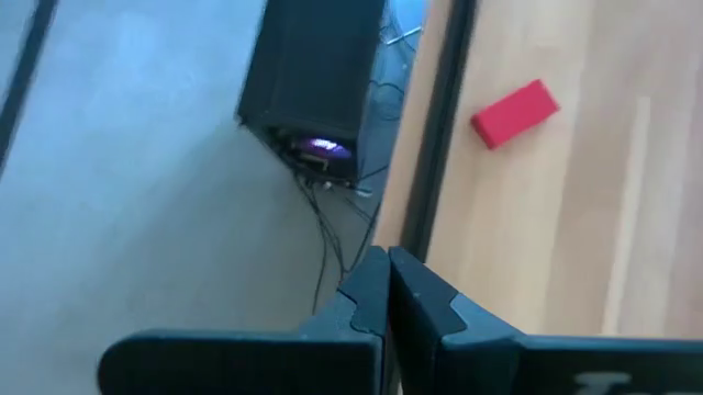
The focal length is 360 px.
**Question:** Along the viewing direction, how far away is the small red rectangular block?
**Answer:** The camera is 274 mm from the small red rectangular block.

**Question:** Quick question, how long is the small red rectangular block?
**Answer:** My estimate is 61 mm.

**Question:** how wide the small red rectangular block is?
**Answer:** Somewhere near 28 mm.

